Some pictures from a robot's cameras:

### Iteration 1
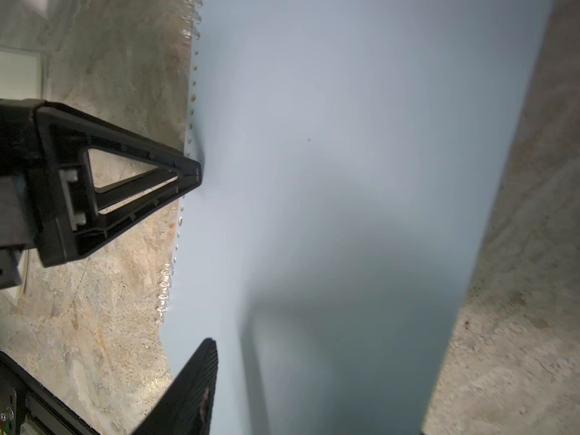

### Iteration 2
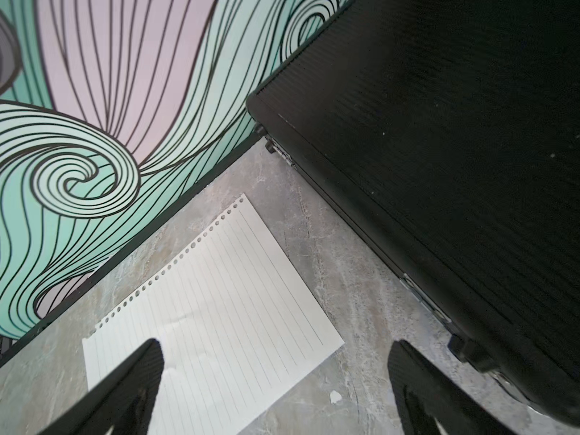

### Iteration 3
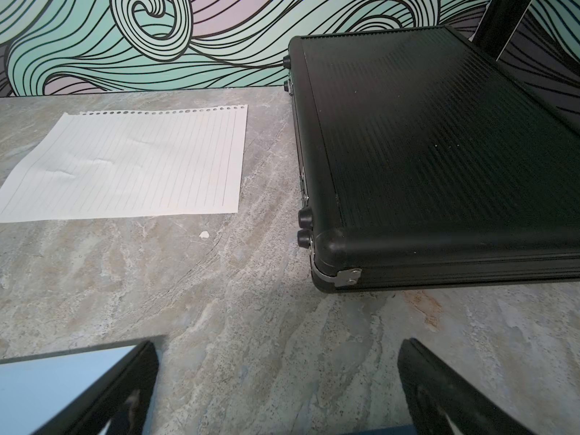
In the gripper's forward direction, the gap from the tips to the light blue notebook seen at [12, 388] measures 2.6 centimeters.
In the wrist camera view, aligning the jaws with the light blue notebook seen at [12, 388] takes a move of 15.9 centimeters left and 6.8 centimeters down.
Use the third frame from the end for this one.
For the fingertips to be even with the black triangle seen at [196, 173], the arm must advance 10.3 centimeters.
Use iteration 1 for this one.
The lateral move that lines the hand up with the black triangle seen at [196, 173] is 5.3 centimeters left.
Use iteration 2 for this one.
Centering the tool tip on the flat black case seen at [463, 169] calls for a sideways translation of 11.4 centimeters right.
